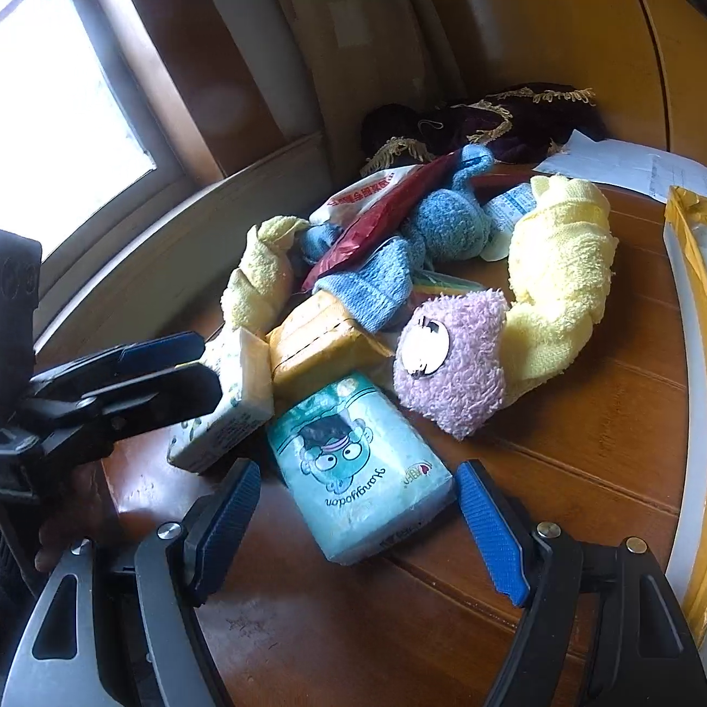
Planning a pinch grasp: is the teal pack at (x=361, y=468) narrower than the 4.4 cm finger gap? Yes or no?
No
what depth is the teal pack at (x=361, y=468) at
12.2 cm
